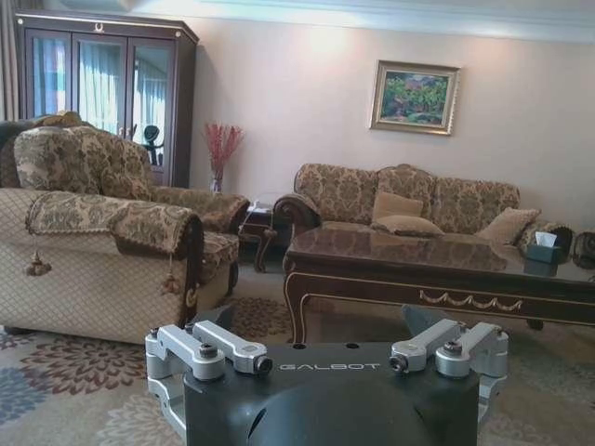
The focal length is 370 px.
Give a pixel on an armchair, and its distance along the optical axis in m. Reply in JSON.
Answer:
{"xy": [103, 242], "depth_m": 1.404}

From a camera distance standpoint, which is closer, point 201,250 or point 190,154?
point 201,250

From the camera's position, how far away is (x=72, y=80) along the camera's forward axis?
3327mm

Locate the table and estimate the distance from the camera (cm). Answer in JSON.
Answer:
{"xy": [437, 273], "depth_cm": 161.6}

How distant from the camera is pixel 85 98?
3384mm

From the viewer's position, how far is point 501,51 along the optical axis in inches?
136.05

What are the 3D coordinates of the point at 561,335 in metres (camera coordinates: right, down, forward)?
(1.656, 0.678, 2.305)

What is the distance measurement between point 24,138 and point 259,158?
2.362m

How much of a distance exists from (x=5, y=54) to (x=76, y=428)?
366.0 cm

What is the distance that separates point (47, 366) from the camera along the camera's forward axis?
4.746 feet

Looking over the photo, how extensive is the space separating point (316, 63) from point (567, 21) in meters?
2.337

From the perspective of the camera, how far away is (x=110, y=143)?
1.974m

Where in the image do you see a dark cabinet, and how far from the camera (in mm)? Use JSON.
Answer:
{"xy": [103, 93], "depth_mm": 3373}

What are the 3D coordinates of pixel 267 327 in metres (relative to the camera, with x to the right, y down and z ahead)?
(-0.182, 0.548, 2.035)

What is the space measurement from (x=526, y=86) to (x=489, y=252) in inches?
89.47

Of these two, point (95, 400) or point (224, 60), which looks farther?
point (224, 60)

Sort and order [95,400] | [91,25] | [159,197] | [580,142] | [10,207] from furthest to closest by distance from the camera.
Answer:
[580,142] > [91,25] > [159,197] > [10,207] > [95,400]

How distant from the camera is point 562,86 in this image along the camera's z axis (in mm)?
3462

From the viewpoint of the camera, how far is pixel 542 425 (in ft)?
4.572

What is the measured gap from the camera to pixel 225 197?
7.732ft
